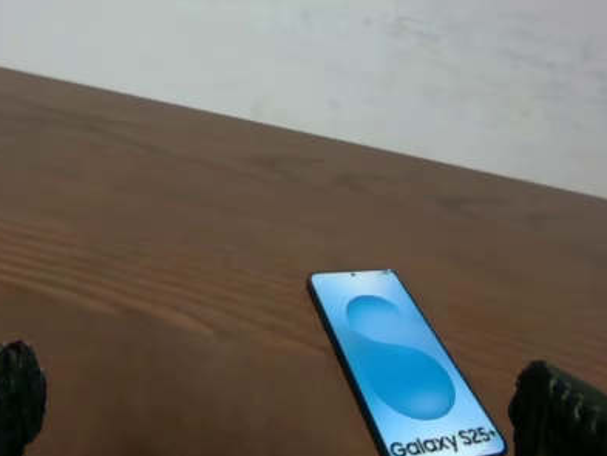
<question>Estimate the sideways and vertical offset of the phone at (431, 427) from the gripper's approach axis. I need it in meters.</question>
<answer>You'd move 0.086 m to the right and 0.157 m down.</answer>
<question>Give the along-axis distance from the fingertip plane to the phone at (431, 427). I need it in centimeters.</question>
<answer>Approximately 12.7 cm.</answer>
